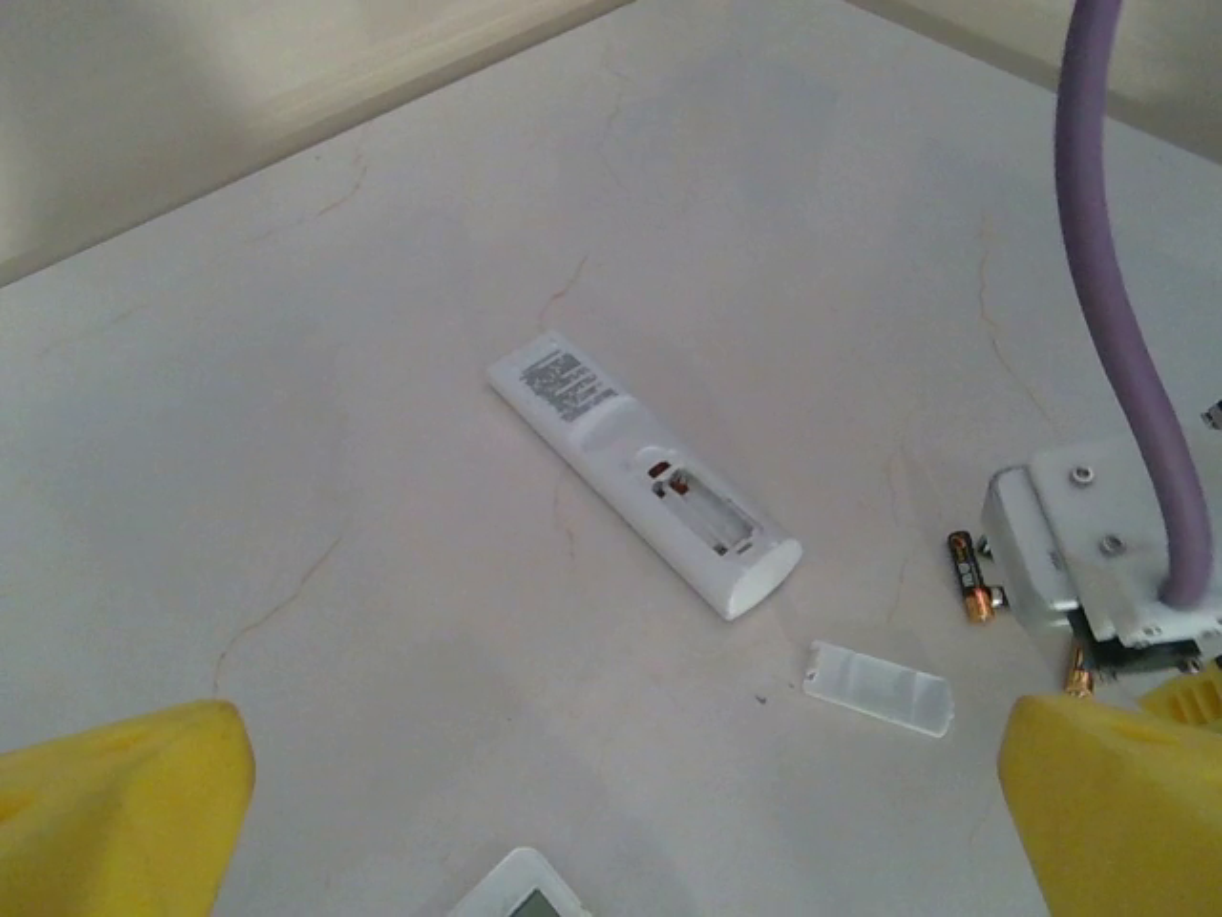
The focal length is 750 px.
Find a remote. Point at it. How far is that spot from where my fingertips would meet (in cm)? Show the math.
Where the fingertips would meet: at (624, 737), depth ≈ 9.4 cm
Remote: at (640, 476), depth ≈ 35.2 cm
Ahead = object depth − fingertip depth = 35.2 − 9.4 = 25.8 cm
Right of the fingertips ≈ 1.2 cm
Down from the fingertips ≈ -2.6 cm
Total distance = √(ahead² + right² + down²) = √(25.8² + 1.2² + (-2.6)²) = 26.0 cm
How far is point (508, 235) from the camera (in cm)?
47.4
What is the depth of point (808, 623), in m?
0.333
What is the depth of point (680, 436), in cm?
38.9
